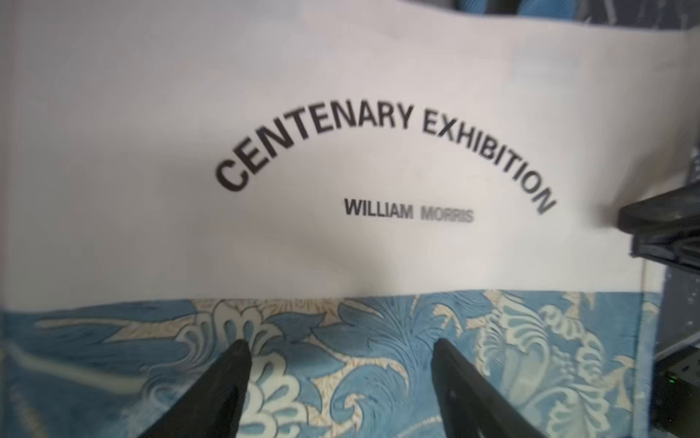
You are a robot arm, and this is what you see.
If we only count the gripper's forward direction, how far is the fabric @ (562, 349) from the fingertips?
Options: 17.3cm | 35.1cm | 4.2cm | 8.5cm
Answer: 4.2cm
Please say if the fabric @ (562, 349) is on the left or right of the tool.
Options: left | right
Answer: right
